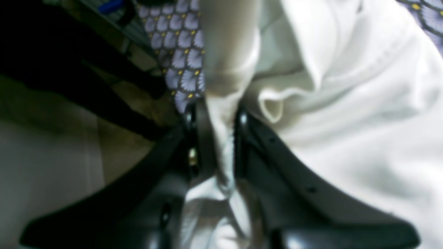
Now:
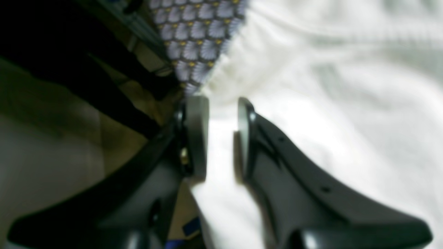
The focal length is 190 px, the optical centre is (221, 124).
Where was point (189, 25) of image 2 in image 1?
[176, 34]
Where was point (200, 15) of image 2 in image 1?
[186, 25]
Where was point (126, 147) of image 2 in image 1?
[125, 146]
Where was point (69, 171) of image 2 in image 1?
[69, 172]
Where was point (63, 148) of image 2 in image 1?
[61, 149]
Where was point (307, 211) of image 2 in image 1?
on the gripper
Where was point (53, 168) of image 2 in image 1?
[53, 171]
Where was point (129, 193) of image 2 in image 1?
on the gripper
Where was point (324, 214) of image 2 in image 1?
on the gripper
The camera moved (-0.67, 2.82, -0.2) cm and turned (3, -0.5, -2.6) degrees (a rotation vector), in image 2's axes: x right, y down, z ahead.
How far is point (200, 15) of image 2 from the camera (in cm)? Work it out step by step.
Same point in image 1: (186, 25)
Lens distortion: small
With the camera's turn undone = (186, 25) rotated by (-3, 0.5, 2.6) degrees = (193, 36)
Shift in y = 36 - 15 = 21 px
Pixels from centre = 36 - 124 = -88 px
Depth = (focal length * move down - pixels from centre * move ahead) / shift = (190 * 2.82 - (-88) * (-0.2)) / 21 = (535.8 - 17.6) / 21 = 518.2 / 21 = 24.7 cm
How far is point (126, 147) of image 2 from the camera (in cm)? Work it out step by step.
Same point in image 1: (125, 146)
Lens distortion: small
With the camera's turn undone = (125, 146) rotated by (-3, 0.5, 2.6) degrees = (125, 152)
Shift in y = 152 - 147 = 5 px, too small to triangulate
Depth by eye ≈ 137.0 cm
